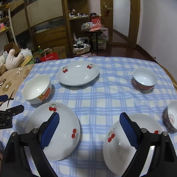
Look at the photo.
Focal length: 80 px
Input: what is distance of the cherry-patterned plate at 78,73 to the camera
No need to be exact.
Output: 0.39 m
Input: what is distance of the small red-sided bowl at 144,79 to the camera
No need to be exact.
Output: 0.30 m
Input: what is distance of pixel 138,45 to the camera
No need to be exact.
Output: 1.64 m
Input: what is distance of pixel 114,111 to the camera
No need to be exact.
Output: 0.24 m
